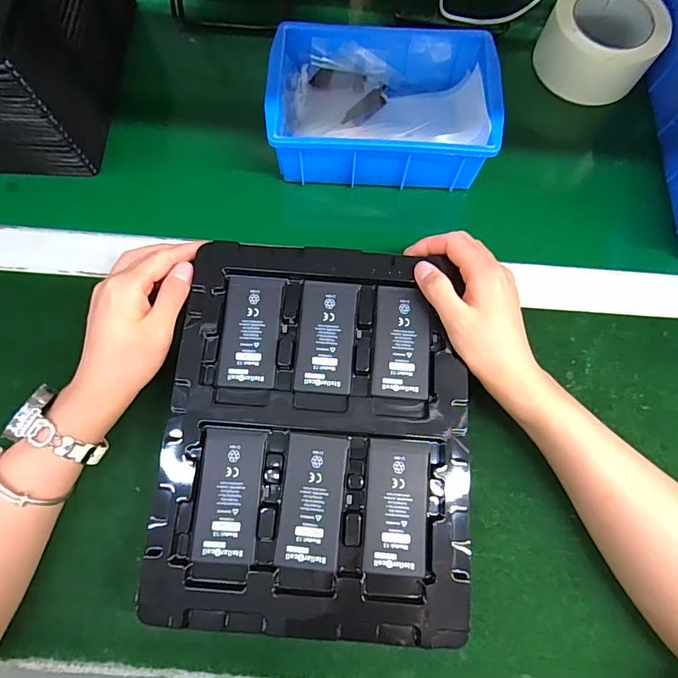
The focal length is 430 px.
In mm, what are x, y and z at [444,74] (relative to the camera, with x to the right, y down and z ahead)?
(106, -265, 431)

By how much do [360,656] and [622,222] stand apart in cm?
50.4

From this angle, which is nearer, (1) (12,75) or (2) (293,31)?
(1) (12,75)

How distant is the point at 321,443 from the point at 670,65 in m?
0.492

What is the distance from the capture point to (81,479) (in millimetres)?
334

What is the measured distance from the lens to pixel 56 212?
441mm

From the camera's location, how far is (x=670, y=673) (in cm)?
30.2

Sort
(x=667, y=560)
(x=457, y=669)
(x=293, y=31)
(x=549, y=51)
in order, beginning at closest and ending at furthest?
(x=667, y=560), (x=457, y=669), (x=293, y=31), (x=549, y=51)

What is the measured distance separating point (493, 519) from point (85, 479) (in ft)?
1.047

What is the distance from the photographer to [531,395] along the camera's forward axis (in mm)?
311

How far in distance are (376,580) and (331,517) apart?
0.050m

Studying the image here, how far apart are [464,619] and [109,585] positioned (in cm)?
25.6

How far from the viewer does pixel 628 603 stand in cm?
31.8

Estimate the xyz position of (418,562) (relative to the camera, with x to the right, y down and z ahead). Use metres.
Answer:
(0.054, 0.151, 0.292)

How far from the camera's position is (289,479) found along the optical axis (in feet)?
1.006

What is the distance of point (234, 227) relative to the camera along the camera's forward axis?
546 millimetres

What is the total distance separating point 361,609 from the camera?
284mm

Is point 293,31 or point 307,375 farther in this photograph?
point 293,31

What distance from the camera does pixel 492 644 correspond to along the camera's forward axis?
0.313 metres

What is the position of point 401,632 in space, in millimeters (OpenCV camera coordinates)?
(41, 190, 280)

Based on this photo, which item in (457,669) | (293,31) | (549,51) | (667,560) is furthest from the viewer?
(549,51)

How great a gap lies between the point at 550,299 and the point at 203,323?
0.323 m
